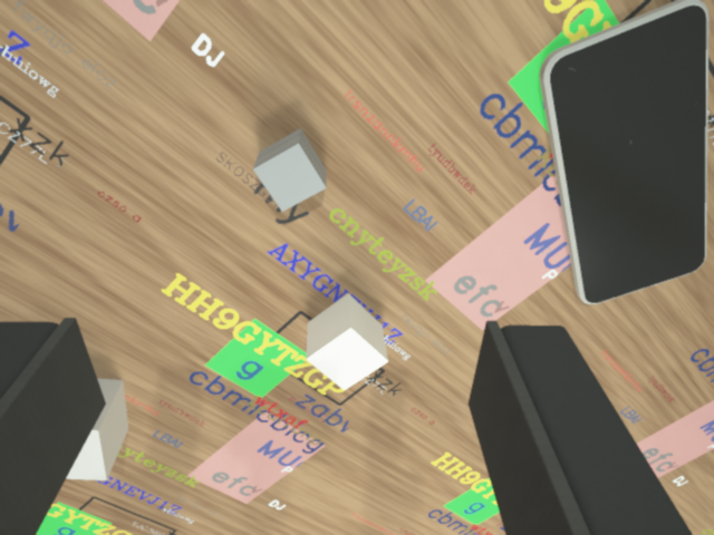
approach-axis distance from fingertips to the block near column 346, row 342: 118 mm
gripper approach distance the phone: 147 mm
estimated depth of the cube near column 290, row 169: 208 mm
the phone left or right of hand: right
